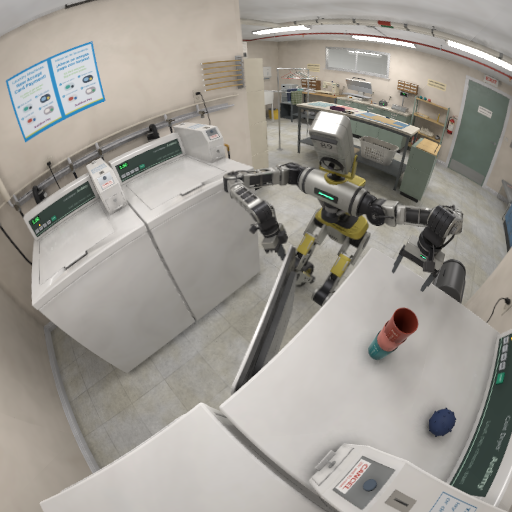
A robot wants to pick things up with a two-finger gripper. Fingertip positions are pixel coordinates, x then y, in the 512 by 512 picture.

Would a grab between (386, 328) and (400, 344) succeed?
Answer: No

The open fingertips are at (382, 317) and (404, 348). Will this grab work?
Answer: Yes

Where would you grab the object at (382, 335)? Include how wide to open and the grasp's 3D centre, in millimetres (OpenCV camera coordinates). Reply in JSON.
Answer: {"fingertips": [[380, 321], [403, 347]], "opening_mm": 75, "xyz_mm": [269, 156, 381]}

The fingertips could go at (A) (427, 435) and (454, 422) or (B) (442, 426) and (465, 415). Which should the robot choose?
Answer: A

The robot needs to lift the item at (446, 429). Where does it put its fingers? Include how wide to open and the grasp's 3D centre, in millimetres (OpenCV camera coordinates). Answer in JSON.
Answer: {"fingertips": [[439, 405], [440, 440]], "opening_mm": 87, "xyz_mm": [415, 375, 297]}

